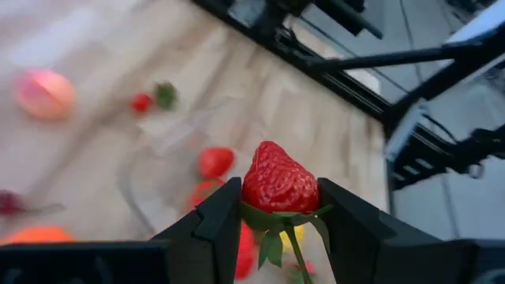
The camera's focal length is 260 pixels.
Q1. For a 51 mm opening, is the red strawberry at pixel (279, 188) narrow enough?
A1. yes

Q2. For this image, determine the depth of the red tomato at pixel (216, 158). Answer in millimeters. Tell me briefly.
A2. Depth: 323 mm.

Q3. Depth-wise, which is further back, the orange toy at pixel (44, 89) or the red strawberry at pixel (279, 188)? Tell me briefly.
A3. Looks like the orange toy.

